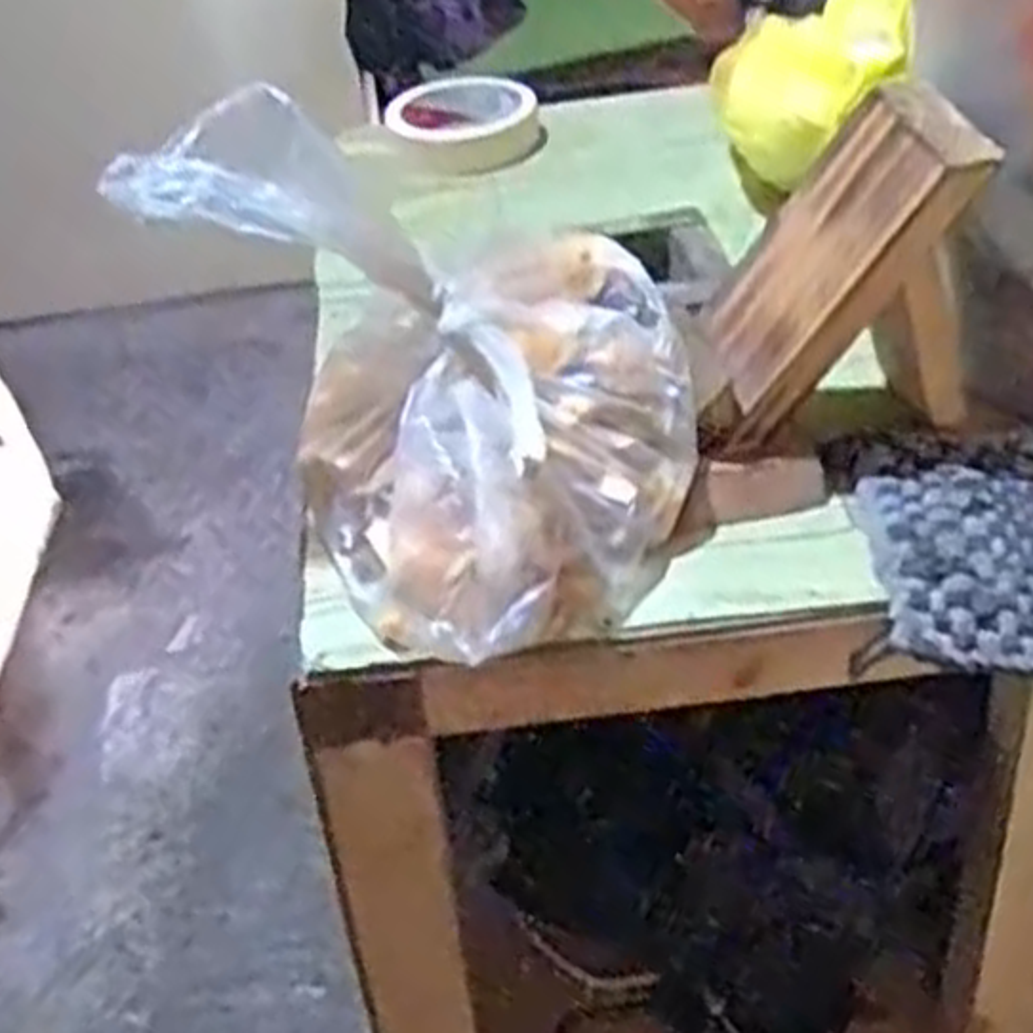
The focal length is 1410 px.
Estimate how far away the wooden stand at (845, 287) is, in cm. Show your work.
Endpoints: (923, 83), (923, 419)
Actual size ≈ 13.8 cm
Apparent size = 419 − 83 = 336 px
Depth = focal length × actual size ÷ apparent size = 1410 × 13.8 ÷ 336 = 57.9 cm
